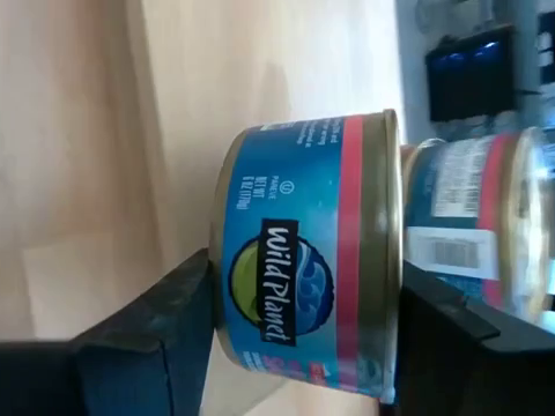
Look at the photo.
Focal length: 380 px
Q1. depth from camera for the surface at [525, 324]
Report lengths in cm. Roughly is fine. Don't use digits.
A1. seven centimetres

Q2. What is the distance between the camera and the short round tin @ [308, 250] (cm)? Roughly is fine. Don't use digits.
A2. eight centimetres

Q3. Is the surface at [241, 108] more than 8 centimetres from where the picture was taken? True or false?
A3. true

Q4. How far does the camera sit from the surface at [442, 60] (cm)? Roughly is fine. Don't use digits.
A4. two hundred thirty-six centimetres

